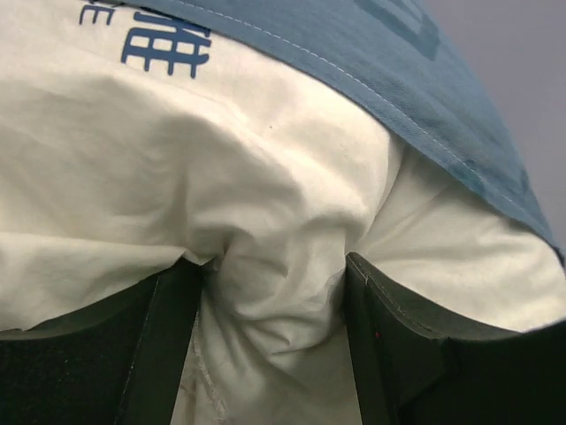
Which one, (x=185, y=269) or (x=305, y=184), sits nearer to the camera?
(x=305, y=184)

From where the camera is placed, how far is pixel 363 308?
0.332ft

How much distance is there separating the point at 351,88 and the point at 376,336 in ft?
0.248

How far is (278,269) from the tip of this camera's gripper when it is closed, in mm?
46

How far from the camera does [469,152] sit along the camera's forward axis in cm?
13.6

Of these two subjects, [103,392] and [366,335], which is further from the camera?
[366,335]

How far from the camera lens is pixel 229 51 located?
104mm

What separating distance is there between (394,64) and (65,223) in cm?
11.9

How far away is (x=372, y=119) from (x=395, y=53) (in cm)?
3.2

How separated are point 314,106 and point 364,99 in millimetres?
21

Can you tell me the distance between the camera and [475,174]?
13.7 centimetres

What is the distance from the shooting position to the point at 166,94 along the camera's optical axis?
9.0 centimetres

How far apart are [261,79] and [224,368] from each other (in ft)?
0.302

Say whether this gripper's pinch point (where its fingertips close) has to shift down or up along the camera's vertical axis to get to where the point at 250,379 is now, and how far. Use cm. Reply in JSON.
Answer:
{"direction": "down", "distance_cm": 3.4}

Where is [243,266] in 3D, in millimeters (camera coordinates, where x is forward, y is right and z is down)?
(104, -13, 15)

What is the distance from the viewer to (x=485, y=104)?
15.0 cm

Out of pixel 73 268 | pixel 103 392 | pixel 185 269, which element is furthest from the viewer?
pixel 185 269

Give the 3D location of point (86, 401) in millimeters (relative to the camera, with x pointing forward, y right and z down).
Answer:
(64, -37, 34)

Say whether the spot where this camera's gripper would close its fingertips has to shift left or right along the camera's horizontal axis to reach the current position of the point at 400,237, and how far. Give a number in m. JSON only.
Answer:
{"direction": "right", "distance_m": 0.053}

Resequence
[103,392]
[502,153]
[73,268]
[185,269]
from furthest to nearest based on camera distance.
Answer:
[502,153], [185,269], [73,268], [103,392]

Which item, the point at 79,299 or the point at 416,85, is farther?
the point at 416,85

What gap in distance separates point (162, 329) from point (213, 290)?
23 millimetres

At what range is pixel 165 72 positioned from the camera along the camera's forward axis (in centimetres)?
9.7

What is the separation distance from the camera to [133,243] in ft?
0.336

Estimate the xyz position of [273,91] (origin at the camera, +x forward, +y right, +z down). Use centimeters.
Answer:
(10.3, -0.4, -3.7)

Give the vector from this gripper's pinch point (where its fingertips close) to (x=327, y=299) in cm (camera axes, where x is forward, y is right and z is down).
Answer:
(-4.0, 2.0, 0.7)

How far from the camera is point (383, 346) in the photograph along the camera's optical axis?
8.4 cm
